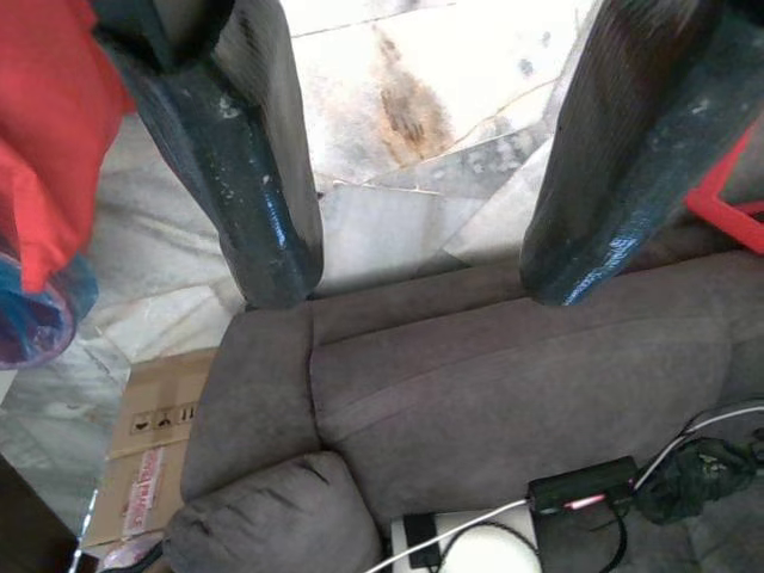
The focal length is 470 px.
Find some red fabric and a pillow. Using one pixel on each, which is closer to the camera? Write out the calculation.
Red fabric: at (65, 100), depth ≈ 43.3 cm
Pillow: at (293, 518), depth ≈ 67.6 cm
Depths: 43.3 < 67.6
Closer: red fabric
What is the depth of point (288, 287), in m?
0.086
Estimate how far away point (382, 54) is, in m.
0.761
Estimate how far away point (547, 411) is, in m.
0.778
